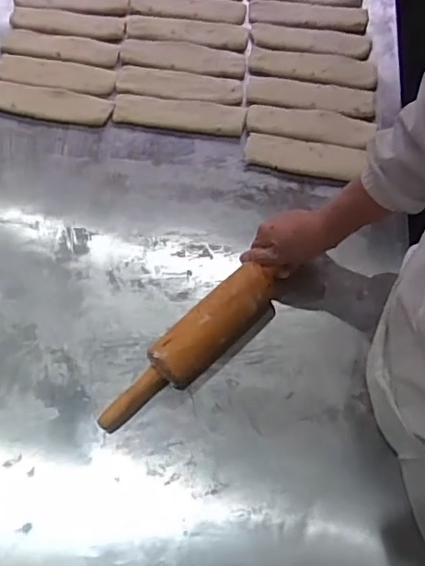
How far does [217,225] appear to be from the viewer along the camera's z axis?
2.523 ft

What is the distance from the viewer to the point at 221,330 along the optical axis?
653 mm

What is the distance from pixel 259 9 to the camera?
94.4cm

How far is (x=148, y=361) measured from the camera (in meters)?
0.678

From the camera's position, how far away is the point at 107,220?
758 millimetres

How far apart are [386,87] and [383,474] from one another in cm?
56.5

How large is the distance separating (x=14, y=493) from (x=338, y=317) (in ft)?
1.402

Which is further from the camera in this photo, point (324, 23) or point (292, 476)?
point (324, 23)

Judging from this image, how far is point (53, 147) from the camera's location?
838 millimetres

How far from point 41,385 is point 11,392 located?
3.6 cm

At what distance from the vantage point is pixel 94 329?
0.704 meters

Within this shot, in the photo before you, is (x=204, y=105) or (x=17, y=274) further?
(x=204, y=105)

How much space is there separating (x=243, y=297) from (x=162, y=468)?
0.211 metres

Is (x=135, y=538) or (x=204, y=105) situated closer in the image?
(x=135, y=538)

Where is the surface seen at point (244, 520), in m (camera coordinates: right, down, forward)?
(0.033, 0.252, 0.616)

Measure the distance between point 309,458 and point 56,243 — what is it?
0.420m

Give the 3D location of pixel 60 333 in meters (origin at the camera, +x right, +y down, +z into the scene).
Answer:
(-0.191, 0.063, 0.701)

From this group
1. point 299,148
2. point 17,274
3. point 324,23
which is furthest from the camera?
point 324,23

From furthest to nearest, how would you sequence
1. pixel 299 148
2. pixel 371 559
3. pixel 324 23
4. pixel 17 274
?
1. pixel 324 23
2. pixel 299 148
3. pixel 17 274
4. pixel 371 559

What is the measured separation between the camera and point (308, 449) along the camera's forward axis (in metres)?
0.645

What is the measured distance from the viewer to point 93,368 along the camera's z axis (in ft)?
2.222

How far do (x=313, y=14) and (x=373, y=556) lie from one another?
810 millimetres

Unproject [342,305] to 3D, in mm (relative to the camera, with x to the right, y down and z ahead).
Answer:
(164, 27, 716)
